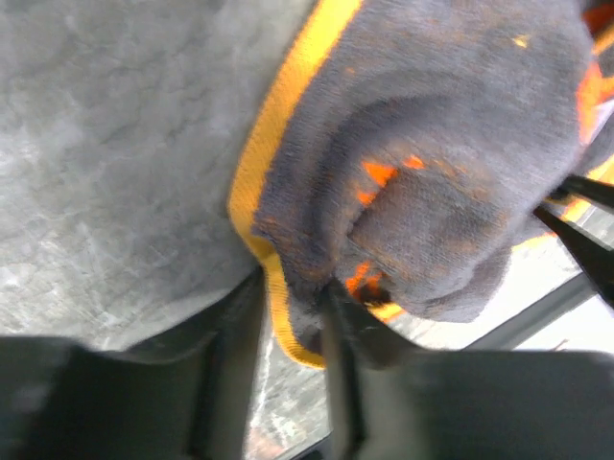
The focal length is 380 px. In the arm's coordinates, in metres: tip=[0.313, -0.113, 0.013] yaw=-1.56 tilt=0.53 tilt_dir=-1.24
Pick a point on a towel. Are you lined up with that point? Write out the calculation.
Towel: at (418, 124)
Where the gripper would land: (290, 276)
Offset right in the picture ~ 0.034 m
Offset up in the picture ~ 0.065 m
Picture right, in the arm's axes = (cos(yaw), sin(yaw)) = (cos(-1.56), sin(-1.56)) = (0.011, -1.000)
Picture up, in the arm's axes = (-sin(yaw), cos(yaw)) = (1.000, 0.011)
Move = offset right * picture right + offset up * picture up = 0.034 * (0.011, -1.000) + 0.065 * (1.000, 0.011) = (0.065, -0.033) m
New position = tip + move = (0.313, -0.113) + (0.065, -0.033) = (0.378, -0.146) m
Length of the move = sqrt(0.065**2 + (-0.033)**2) = 0.073 m
Lined up (within 0.02 m)? 0.073 >= 0.02, so no
